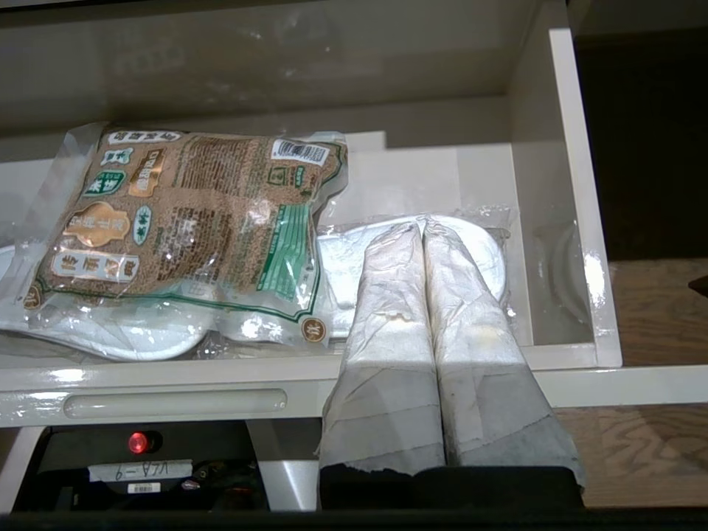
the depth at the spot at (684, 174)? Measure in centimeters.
Looks like 87.3 centimeters.

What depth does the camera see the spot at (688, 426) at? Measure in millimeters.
Looks like 791 millimeters.

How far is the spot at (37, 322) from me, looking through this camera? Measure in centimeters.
45.2 centimeters.

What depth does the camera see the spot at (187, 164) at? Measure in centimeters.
That's 47.1 centimeters.

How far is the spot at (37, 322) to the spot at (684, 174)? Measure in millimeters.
1041 millimeters

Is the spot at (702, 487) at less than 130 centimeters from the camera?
yes

